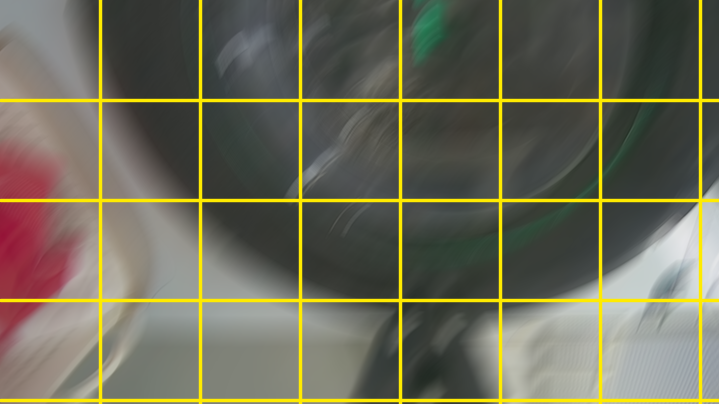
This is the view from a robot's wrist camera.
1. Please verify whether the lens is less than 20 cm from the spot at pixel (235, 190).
no
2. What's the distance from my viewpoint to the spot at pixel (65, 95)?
40.0 cm
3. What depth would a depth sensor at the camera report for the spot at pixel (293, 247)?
38.7 cm
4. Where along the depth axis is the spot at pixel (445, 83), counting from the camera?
36.0 cm
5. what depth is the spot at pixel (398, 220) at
39.1 cm
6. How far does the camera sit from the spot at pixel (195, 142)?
35.1 cm
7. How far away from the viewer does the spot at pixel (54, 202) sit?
42.8 cm
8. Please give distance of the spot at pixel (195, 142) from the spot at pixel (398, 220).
18.4 cm
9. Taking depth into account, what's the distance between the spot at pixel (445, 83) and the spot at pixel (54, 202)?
38.3 cm
